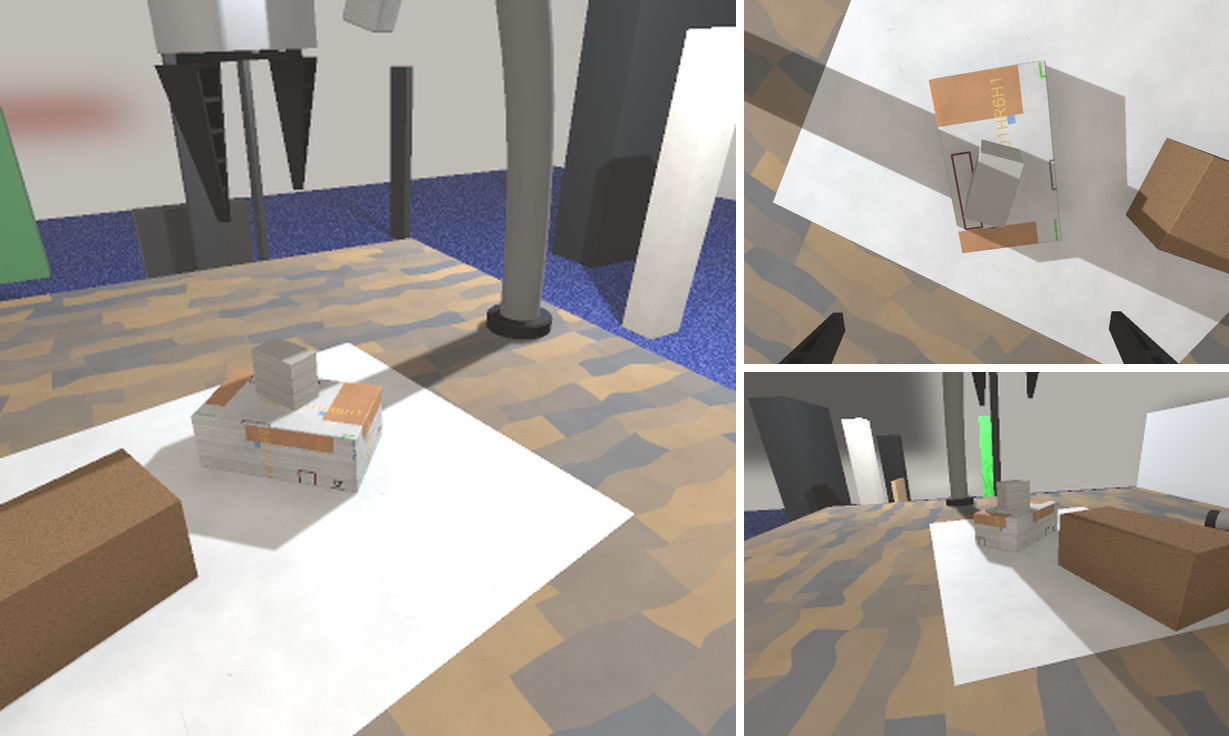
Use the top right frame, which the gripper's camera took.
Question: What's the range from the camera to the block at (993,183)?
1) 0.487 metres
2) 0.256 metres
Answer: 2)

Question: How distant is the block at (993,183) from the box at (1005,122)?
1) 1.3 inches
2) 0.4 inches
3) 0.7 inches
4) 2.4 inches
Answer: 4)

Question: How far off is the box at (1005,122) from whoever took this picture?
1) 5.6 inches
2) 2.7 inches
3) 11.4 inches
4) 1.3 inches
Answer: 3)

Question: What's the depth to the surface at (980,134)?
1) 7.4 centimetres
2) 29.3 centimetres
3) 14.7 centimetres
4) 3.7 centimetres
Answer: 2)

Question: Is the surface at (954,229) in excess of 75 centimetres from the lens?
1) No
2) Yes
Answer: 1)

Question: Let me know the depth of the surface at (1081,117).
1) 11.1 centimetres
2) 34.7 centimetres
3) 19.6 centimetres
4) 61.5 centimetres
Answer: 2)

